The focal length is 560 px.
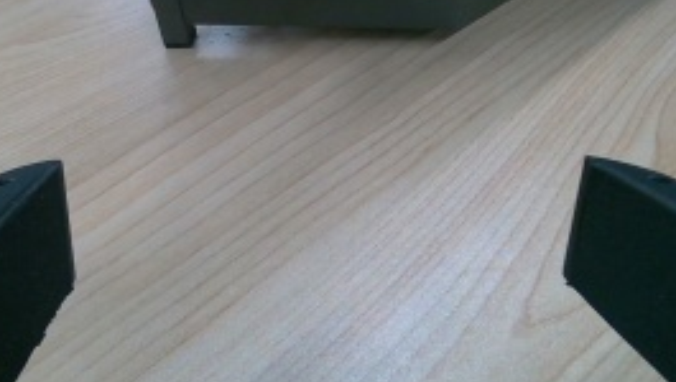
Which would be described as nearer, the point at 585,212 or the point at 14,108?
the point at 585,212

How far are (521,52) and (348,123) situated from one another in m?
0.060

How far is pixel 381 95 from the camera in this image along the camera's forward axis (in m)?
0.160

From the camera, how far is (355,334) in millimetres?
112

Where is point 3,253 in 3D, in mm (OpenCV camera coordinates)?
(-41, 8, 64)

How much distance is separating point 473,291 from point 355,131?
53mm

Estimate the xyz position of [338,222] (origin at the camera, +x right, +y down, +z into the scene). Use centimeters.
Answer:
(-0.1, 0.7, 13.0)

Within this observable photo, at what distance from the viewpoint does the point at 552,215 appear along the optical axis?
0.431 feet

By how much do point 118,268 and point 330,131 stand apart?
0.214 feet

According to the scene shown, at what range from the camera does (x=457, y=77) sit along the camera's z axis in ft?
0.541

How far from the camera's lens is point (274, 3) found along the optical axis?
0.525ft

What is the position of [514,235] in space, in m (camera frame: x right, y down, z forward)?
(0.037, 0.009, 0.128)

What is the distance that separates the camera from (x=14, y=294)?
66 mm

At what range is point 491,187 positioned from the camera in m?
0.137

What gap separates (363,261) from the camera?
123mm

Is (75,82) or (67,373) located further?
(75,82)

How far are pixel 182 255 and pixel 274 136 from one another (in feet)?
0.143

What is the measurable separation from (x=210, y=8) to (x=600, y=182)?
12.1 cm

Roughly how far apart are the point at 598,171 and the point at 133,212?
99 mm

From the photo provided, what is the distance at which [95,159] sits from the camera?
14.4 cm

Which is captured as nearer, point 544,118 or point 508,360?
point 508,360
